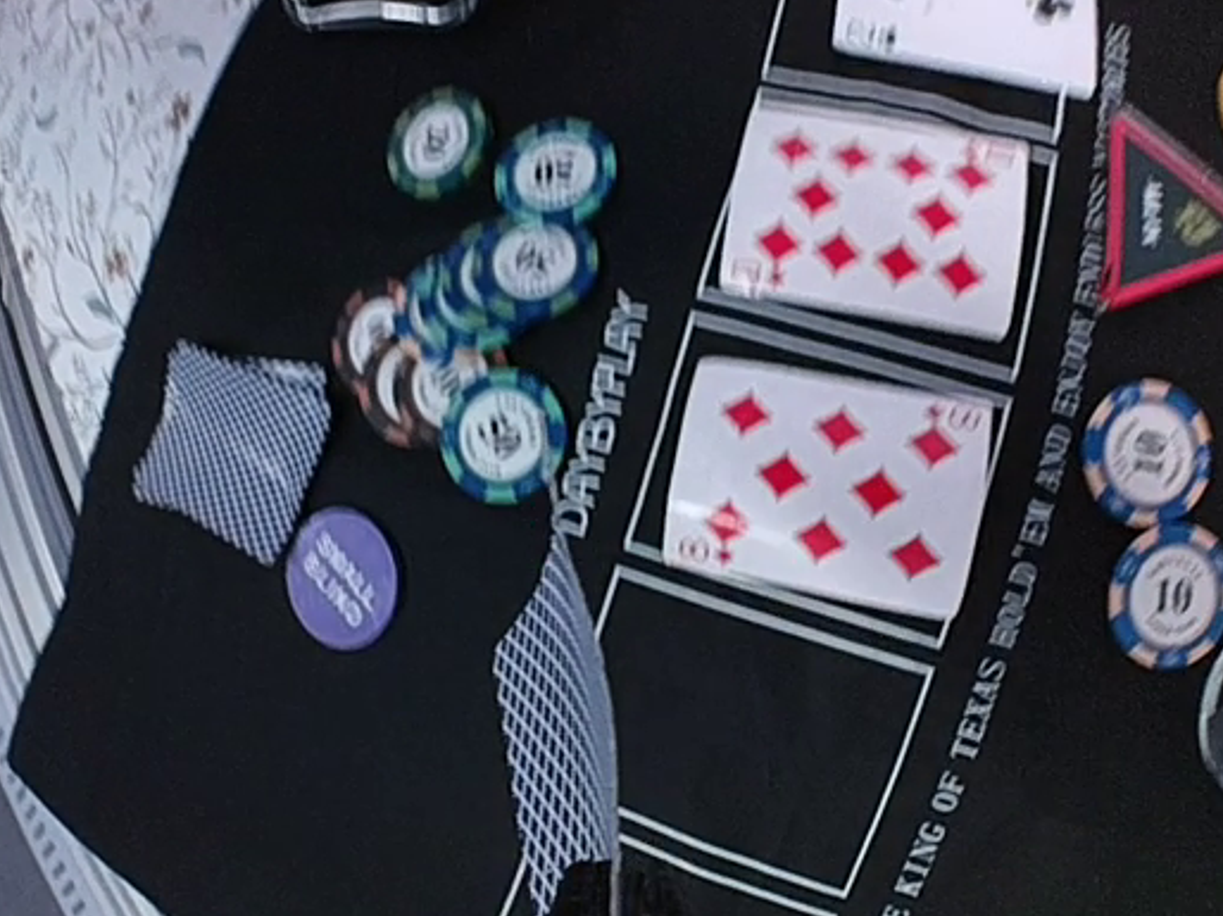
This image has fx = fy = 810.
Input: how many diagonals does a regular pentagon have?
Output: A regular pentagon has five diagonals.
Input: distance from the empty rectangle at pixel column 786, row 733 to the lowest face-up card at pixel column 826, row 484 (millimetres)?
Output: 70 mm.
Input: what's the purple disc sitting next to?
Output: It's next to a face-down card pile with a blue and white back.
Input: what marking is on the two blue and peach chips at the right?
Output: They're both marked with the number 10.
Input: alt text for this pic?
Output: Poker chips and playing cards laid out on a black Texas Hold'em mat, seen from above at an angle.
